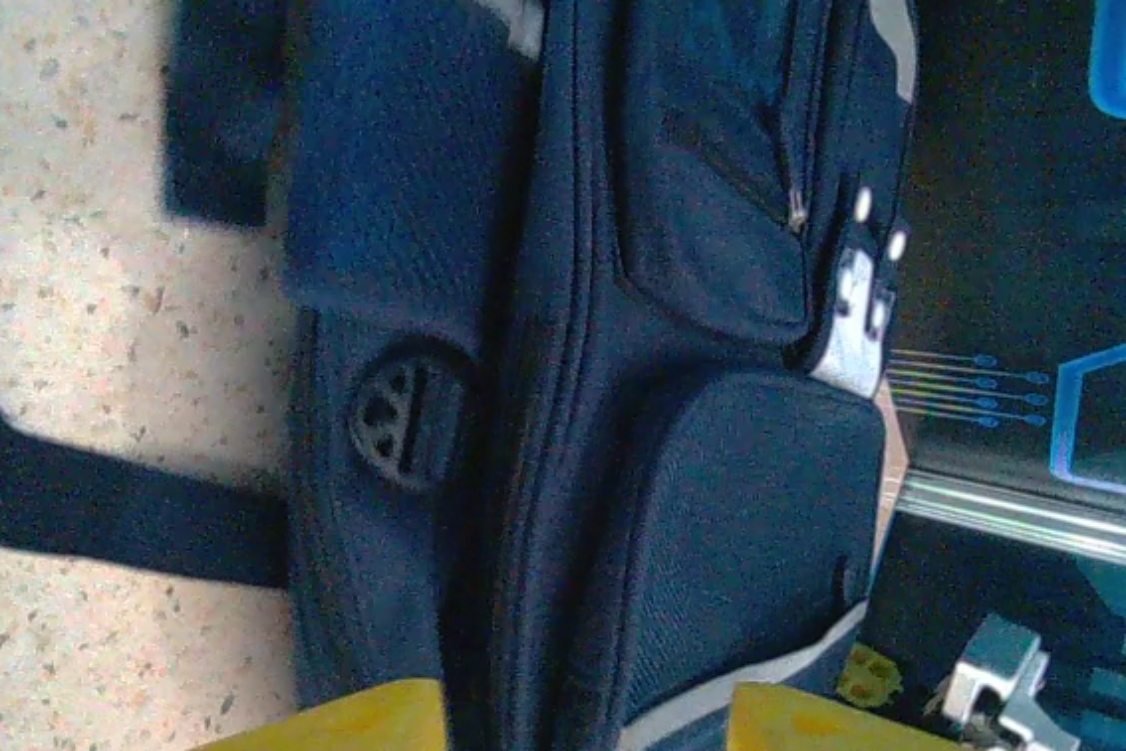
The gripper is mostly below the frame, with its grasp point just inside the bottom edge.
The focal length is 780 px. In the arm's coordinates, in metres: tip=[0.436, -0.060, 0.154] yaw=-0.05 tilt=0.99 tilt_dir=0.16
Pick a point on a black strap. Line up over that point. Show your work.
Black strap: pixel (20, 491)
Where the gripper would land: (62, 486)
Gap right in the picture ≈ -0.008 m
Gap up in the picture ≈ 0.002 m
Picture right, in the arm's axes = (cos(yaw), sin(yaw)) = (cos(-0.05), sin(-0.05)) = (0.999, -0.050)
Picture up, in the arm's axes = (-sin(yaw), cos(yaw)) = (0.050, 0.999)
Move = gap right × picture right + gap up × picture up = -0.008 × (0.999, -0.050) + 0.002 × (0.050, 0.999) = (-0.008, 0.002) m
New position = tip + move = (0.436, -0.060) + (-0.008, 0.002) = (0.428, -0.058) m
Distance to move = √((-0.008)² + 0.002²) = 0.008 m
Already lined up (within 0.02 m)? 0.008 < 0.02, so yes
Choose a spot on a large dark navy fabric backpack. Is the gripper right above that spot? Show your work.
Large dark navy fabric backpack: pixel (598, 229)
Where the gripper would land: (62, 486)
Gap right in the picture ≈ 0.101 m
Gap up in the picture ≈ 0.054 m
Picture right, in the arm's axes = (cos(yaw), sin(yaw)) = (cos(-0.05), sin(-0.05)) = (0.999, -0.050)
Picture up, in the arm's axes = (-sin(yaw), cos(yaw)) = (0.050, 0.999)
Move = gap right × picture right + gap up × picture up = 0.101 × (0.999, -0.050) + 0.054 × (0.050, 0.999) = (0.104, 0.049) m
New position = tip + move = (0.436, -0.060) + (0.104, 0.049) = (0.540, -0.011) m
Distance to move = √(0.104² + 0.049²) = 0.115 m
Lined up (within 0.02 m)? 0.115 ≥ 0.02, so no
